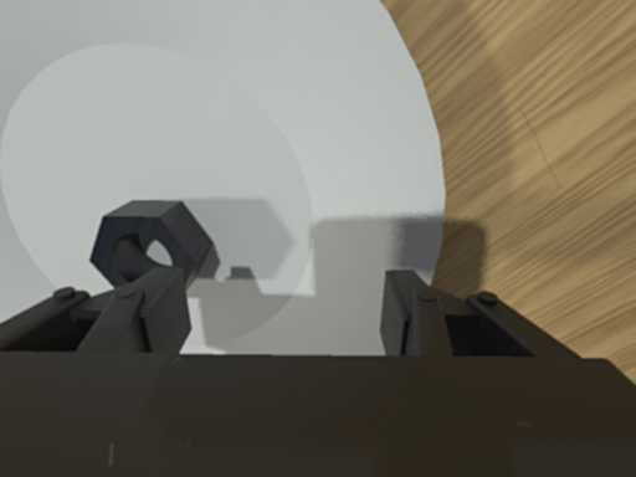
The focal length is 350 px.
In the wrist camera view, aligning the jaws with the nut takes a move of 5.1 cm to the left and 1.4 cm up.
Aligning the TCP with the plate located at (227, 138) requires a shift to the left.
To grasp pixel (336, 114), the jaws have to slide right.
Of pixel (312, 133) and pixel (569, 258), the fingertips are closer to pixel (312, 133).
